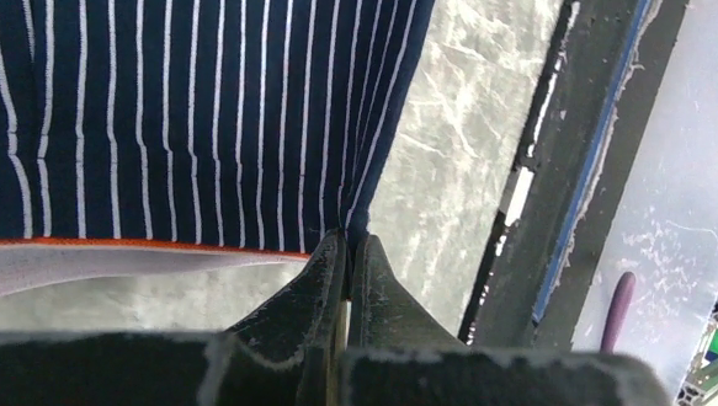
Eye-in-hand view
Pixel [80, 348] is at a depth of 3.5 centimetres.
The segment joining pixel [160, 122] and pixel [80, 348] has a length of 11.9 centimetres.
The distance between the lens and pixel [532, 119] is 25.7 centimetres.
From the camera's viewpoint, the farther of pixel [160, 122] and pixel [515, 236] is pixel [515, 236].
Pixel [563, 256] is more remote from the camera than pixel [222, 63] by 16.4 centimetres.
